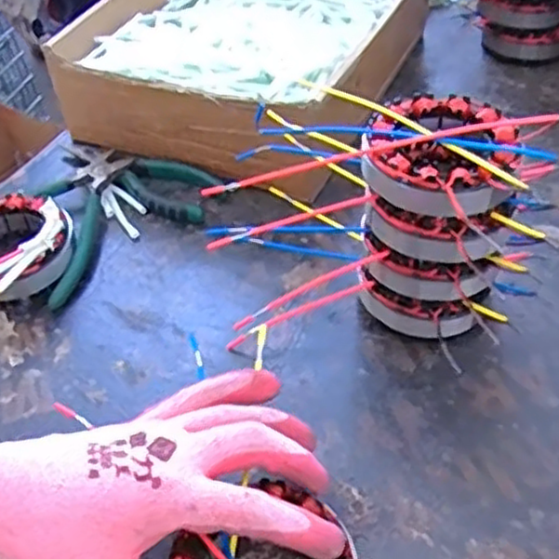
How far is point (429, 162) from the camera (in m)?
0.39
